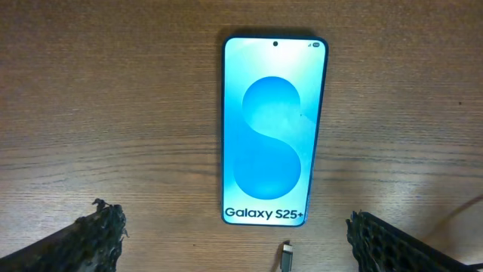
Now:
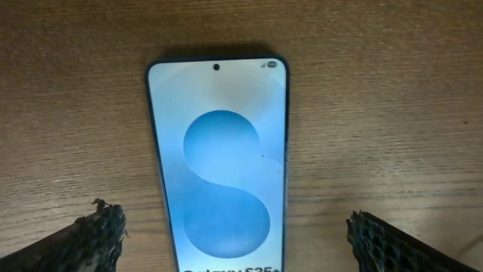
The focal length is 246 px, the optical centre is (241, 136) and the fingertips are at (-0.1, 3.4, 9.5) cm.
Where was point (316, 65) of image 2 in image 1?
[347, 49]
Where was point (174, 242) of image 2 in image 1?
[223, 182]
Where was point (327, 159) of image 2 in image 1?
[349, 124]
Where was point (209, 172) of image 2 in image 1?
[259, 126]
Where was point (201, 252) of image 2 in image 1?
[243, 192]
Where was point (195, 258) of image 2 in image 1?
[238, 197]
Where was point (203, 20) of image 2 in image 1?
[268, 9]
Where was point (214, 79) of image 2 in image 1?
[272, 53]
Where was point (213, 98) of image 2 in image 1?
[269, 67]
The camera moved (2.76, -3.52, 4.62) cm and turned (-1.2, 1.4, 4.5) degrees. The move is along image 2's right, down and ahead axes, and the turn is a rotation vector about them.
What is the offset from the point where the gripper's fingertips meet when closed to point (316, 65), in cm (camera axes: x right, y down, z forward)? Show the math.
In image 1: (347, 49)
Lens distortion: small
With the camera's turn undone = (347, 49) rotated by (1.2, -1.4, -4.5) degrees = (333, 36)
Parallax in y = 36 − 65 = -29 px
Pixels from centre = 36 − 136 = -100 px
Depth = (focal length × move down − pixels from centre × move ahead) ÷ parallax = (246 × (-3.52) − (-100) × 4.62) ÷ (-29) = (-865.92 − (-462)) ÷ (-29) = -403.92 ÷ (-29) = 13.9 cm
Right of the camera = (x − centre x) × depth ÷ focal length = (316 − 241) × 13.9 ÷ 246 = 4.2 cm
Down from the camera = (y − centre y) × depth ÷ focal length = (65 − 136) × 13.9 ÷ 246 = -4.0 cm
Offset = (right, down, depth) − fingertips = (4.2, -4.0, 13.9) − (-0.1, 3.4, 9.5) = (4.3, -7.4, 4.4) cm
Between the fingers? no
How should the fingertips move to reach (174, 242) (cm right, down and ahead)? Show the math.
In image 1: (223, 182)
Lens distortion: small
With the camera's turn undone = (223, 182) rotated by (1.2, -1.4, -4.5) degrees = (220, 178)
Parallax in y = 178 − 242 = -64 px
Pixels from centre = 178 − 136 = 42 px
Depth = (focal length × move down − pixels from centre × move ahead) ÷ parallax = (246 × (-3.52) − 42 × 4.62) ÷ (-64) = (-865.92 − 194.04) ÷ (-64) = -1059.96 ÷ (-64) = 16.6 cm
Right of the camera = (x − centre x) × depth ÷ focal length = (174 − 241) × 16.6 ÷ 246 = -4.5 cm
Down from the camera = (y − centre y) × depth ÷ focal length = (242 − 136) × 16.6 ÷ 246 = 7.2 cm
Offset = (right, down, depth) − fingertips = (-4.5, 7.2, 16.6) − (-0.1, 3.4, 9.5) = (-4.4, 3.8, 7.1) cm
Between the fingers? no
